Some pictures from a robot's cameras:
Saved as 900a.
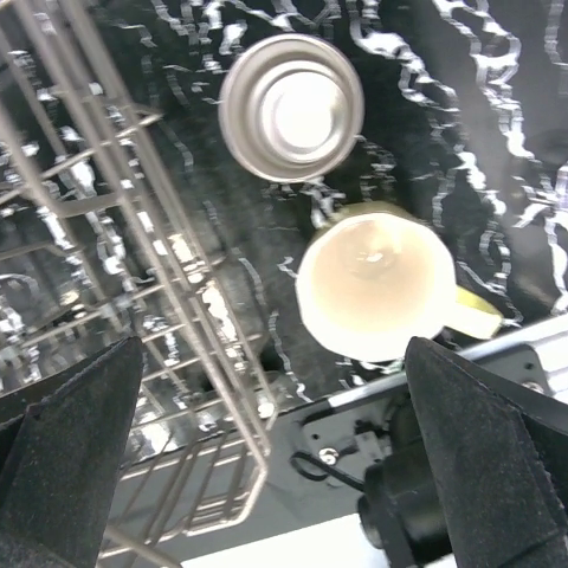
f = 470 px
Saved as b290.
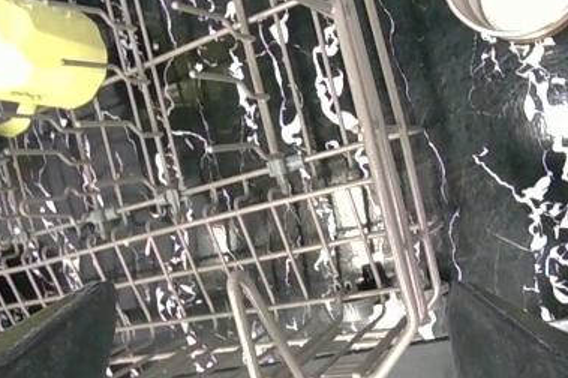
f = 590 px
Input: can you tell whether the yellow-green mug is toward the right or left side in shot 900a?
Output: right
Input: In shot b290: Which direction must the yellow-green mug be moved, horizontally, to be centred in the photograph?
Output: right
